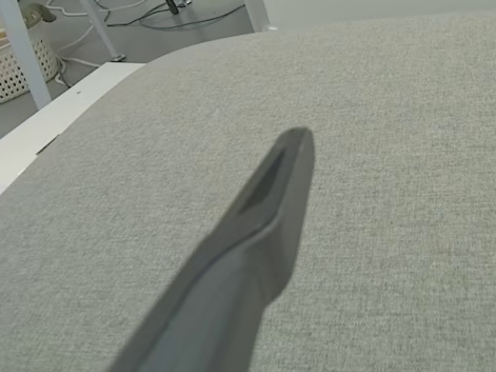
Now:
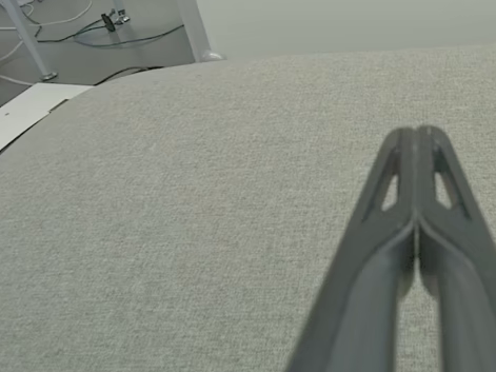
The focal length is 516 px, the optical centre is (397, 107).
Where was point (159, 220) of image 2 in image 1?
[223, 187]
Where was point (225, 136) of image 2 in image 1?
[288, 101]
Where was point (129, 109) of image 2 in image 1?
[190, 77]
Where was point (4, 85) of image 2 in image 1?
[77, 68]
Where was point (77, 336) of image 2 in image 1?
[142, 305]
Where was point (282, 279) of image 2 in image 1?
[354, 248]
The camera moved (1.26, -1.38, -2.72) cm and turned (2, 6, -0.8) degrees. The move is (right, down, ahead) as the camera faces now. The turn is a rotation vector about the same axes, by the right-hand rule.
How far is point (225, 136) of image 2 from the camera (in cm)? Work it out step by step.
In image 1: (288, 101)
Lens distortion: small
Corrected for the turn = (288, 101) rotated by (-2, -6, 0.8) degrees = (230, 117)
Parallax in y = 117 - 136 = -19 px
Pixels from centre = 117 - 107 = 10 px
Depth = (focal length * move down - pixels from centre * move ahead) / parallax = (516 * (-1.38) - 10 * (-2.72)) / (-19) = (-712.08 - (-27.2)) / (-19) = -684.88 / (-19) = 36.0 cm
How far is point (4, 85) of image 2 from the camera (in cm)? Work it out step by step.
In image 1: (77, 68)
Lens distortion: too large to triangulate
Depth ~ 128.2 cm
